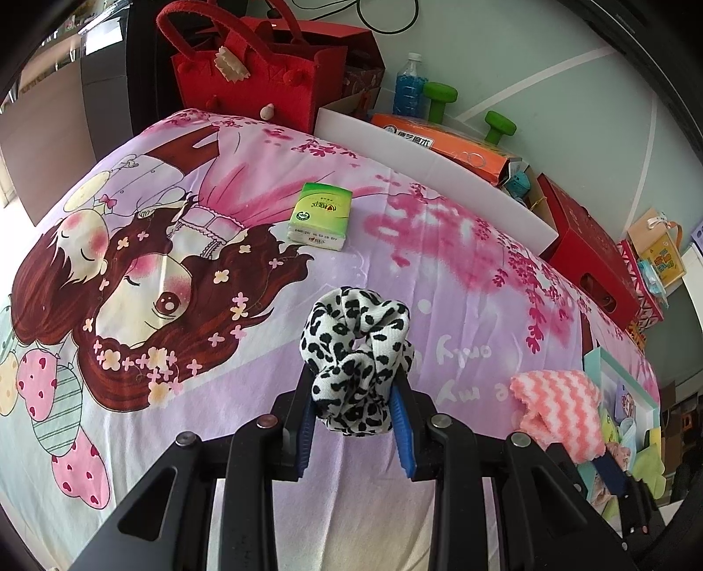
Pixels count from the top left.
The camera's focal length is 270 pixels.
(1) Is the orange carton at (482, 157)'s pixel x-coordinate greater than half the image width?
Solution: Yes.
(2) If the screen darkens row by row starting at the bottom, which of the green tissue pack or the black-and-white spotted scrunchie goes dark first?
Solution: The black-and-white spotted scrunchie.
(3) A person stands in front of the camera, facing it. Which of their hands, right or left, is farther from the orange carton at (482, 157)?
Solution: Right.
